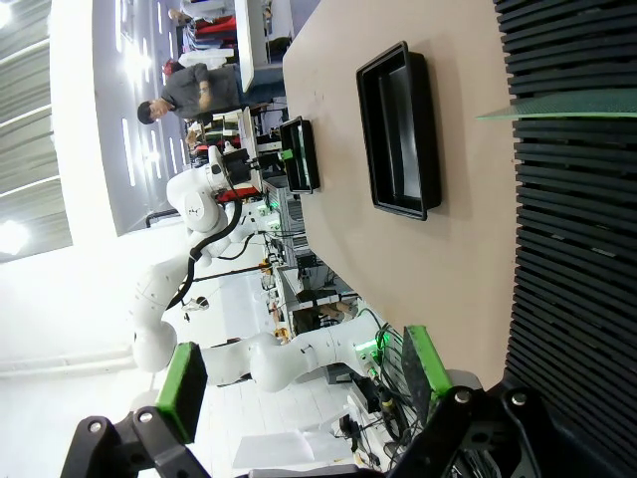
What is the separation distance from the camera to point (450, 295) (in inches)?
15.47

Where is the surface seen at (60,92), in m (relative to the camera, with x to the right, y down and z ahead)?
(-3.213, -1.922, 3.337)

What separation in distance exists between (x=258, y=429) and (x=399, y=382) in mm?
2782

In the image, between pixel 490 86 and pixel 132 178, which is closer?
pixel 490 86

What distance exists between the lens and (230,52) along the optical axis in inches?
154.74

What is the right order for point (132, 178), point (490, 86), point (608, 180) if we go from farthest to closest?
point (132, 178) > point (490, 86) > point (608, 180)

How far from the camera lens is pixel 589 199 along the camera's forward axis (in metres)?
0.176

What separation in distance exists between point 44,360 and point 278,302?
3.899m

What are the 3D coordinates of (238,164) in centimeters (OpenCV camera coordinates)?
(-21.2, -21.5, 90.3)

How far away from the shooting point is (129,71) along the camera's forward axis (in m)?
4.780

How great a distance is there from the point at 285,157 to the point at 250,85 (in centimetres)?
125.8

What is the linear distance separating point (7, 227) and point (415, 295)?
3.684 meters

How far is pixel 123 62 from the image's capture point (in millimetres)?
4542

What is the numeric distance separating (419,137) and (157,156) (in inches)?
260.31

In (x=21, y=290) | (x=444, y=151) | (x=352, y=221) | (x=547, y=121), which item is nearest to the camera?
(x=547, y=121)

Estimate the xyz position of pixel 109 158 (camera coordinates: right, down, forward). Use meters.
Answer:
(-2.703, -1.142, 4.005)

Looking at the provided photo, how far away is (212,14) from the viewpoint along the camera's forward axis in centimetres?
471.9

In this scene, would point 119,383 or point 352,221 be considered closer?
point 352,221

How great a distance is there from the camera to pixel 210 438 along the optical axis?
3.074m

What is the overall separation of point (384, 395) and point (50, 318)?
4722mm

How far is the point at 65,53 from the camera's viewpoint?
3.242 m

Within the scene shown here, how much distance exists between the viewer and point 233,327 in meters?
2.630

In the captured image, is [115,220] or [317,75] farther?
[115,220]
